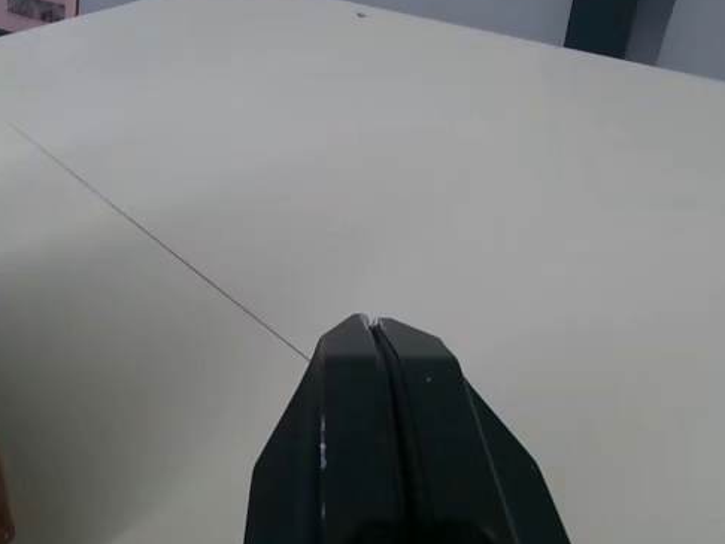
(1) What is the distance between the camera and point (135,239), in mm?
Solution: It's roughly 309 millimetres from the lens.
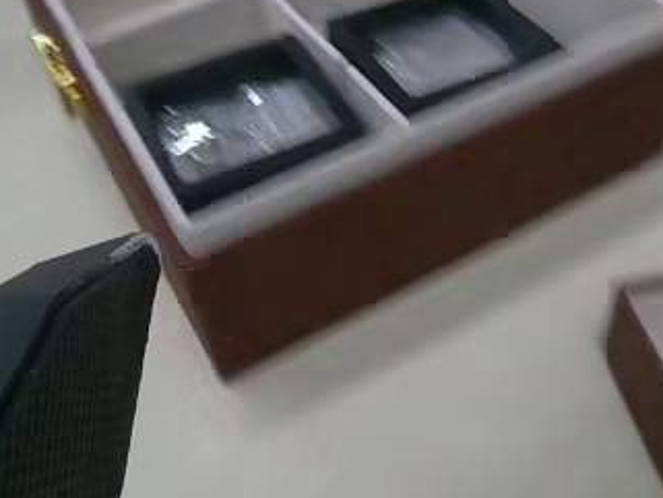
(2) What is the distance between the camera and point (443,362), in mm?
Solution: It's roughly 236 millimetres from the lens.
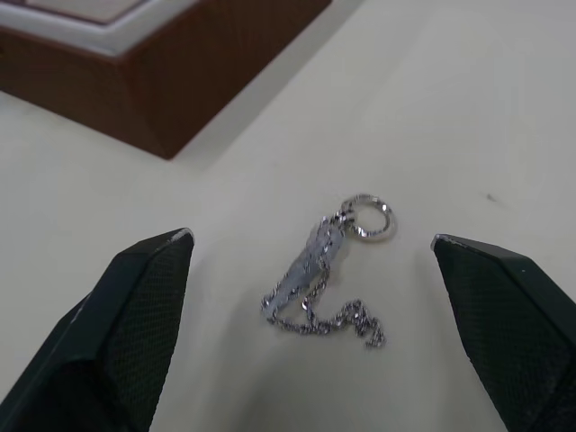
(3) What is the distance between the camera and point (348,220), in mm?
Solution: It's roughly 134 millimetres from the lens.
